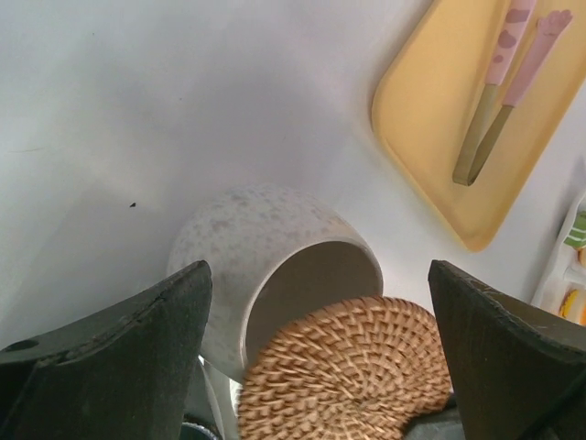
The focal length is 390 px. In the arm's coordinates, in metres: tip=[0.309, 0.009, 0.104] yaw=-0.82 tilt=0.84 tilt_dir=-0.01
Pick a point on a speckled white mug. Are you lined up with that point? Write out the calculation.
Speckled white mug: at (291, 228)
Spot straight below the gripper: (304, 259)
Error right in the picture ≈ 0.000 m
Error up in the picture ≈ 0.011 m
Picture right, in the arm's axes = (cos(yaw), sin(yaw)) = (cos(-0.82), sin(-0.82)) = (0.682, -0.731)
Picture up, in the arm's axes = (-sin(yaw), cos(yaw)) = (0.731, 0.682)
Move = error right × picture right + error up × picture up = 0.000 × (0.682, -0.731) + 0.011 × (0.731, 0.682) = (0.008, 0.008) m
New position = tip + move = (0.309, 0.009) + (0.008, 0.008) = (0.317, 0.017) m
Distance to move = √(0.008² + 0.008²) = 0.011 m
Lined up (within 0.02 m)? 0.011 < 0.02, so yes
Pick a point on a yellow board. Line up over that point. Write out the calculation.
Yellow board: at (431, 84)
Spot straight below the gripper: (304, 259)
Error right in the picture ≈ 0.173 m
Error up in the picture ≈ 0.070 m
Picture right, in the arm's axes = (cos(yaw), sin(yaw)) = (cos(-0.82), sin(-0.82)) = (0.682, -0.731)
Picture up, in the arm's axes = (-sin(yaw), cos(yaw)) = (0.731, 0.682)
Move = error right × picture right + error up × picture up = 0.173 × (0.682, -0.731) + 0.070 × (0.731, 0.682) = (0.169, -0.079) m
New position = tip + move = (0.309, 0.009) + (0.169, -0.079) = (0.478, -0.070) m
Distance to move = √(0.169² + (-0.079)²) = 0.187 m
Lined up already (within 0.02 m)? 0.187 ≥ 0.02, so no
